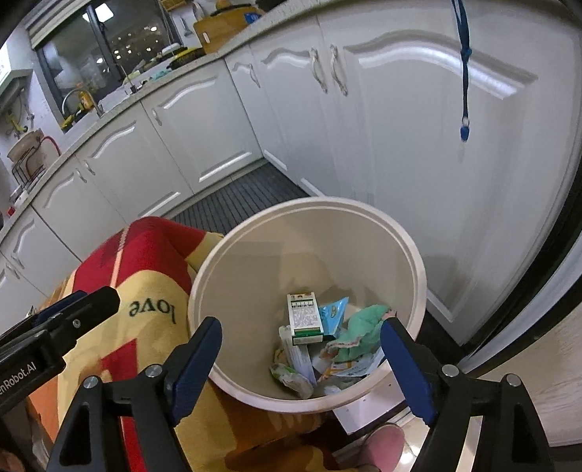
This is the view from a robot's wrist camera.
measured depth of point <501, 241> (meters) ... 0.25
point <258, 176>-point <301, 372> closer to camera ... point <301, 372>
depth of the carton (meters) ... 0.38
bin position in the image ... <224, 245>
